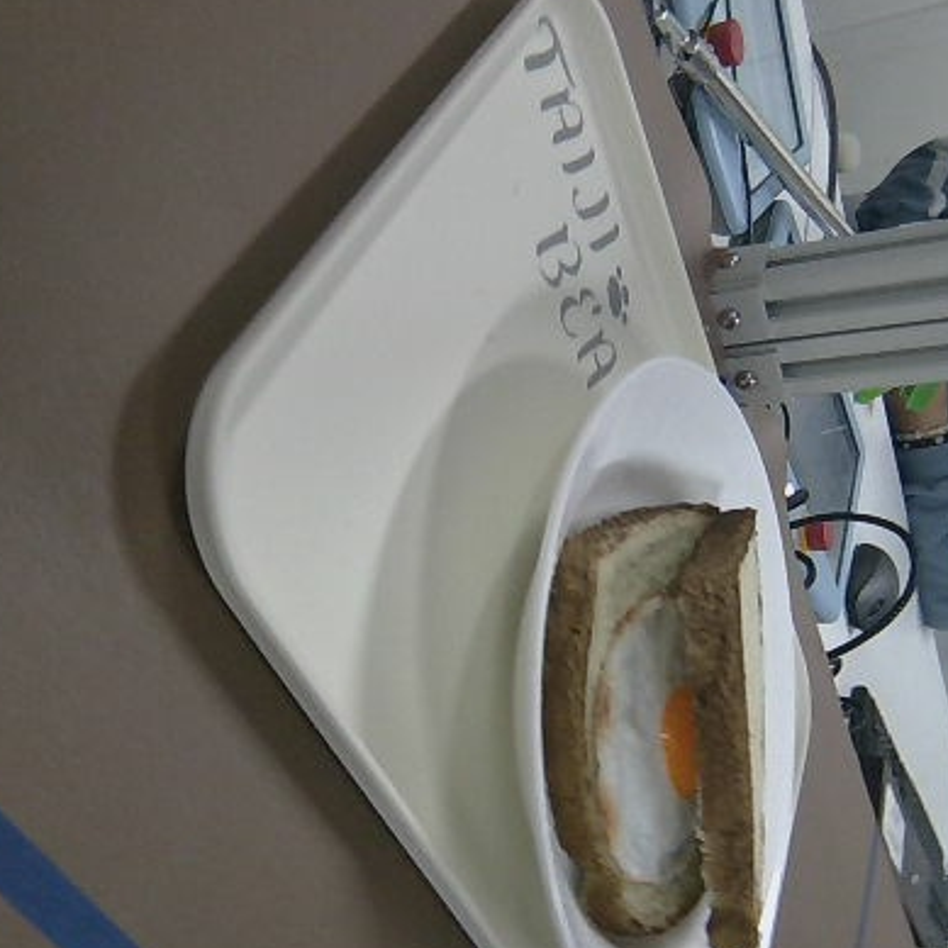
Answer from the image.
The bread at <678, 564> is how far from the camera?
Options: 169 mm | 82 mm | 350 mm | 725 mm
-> 350 mm
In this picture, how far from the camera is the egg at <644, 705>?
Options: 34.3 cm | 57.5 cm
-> 34.3 cm
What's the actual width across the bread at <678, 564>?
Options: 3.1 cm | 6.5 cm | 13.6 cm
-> 6.5 cm
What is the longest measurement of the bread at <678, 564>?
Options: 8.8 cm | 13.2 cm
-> 13.2 cm
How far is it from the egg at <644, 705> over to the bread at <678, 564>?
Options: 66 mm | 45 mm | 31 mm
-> 45 mm
